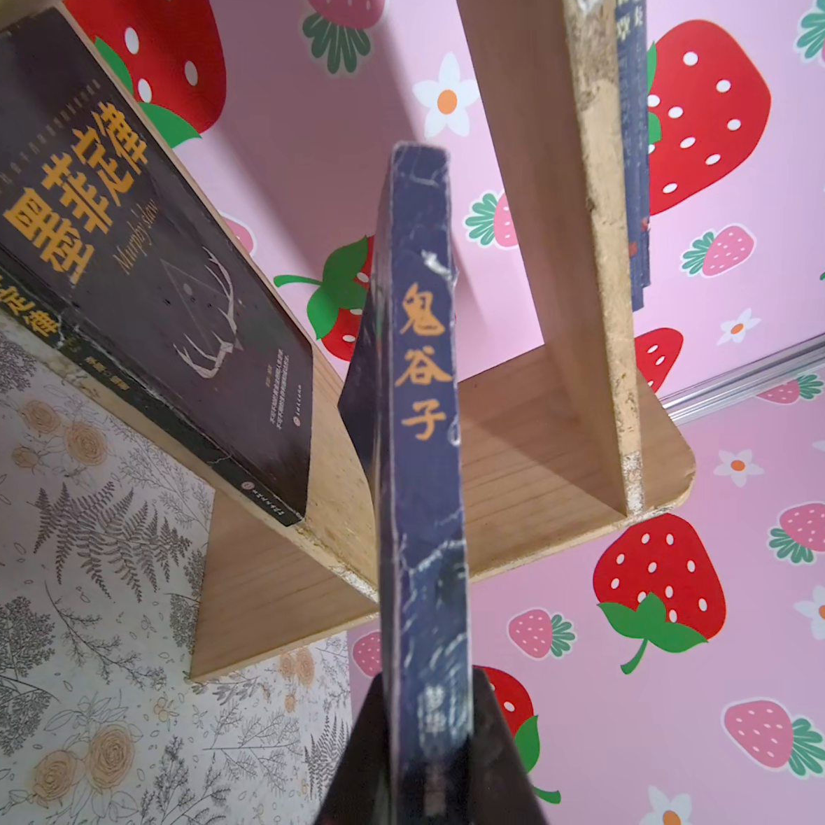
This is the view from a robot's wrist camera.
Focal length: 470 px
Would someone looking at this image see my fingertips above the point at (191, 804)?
yes
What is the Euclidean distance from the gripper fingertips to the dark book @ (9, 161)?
roughly 21 cm
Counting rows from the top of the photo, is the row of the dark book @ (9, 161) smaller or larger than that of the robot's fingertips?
smaller
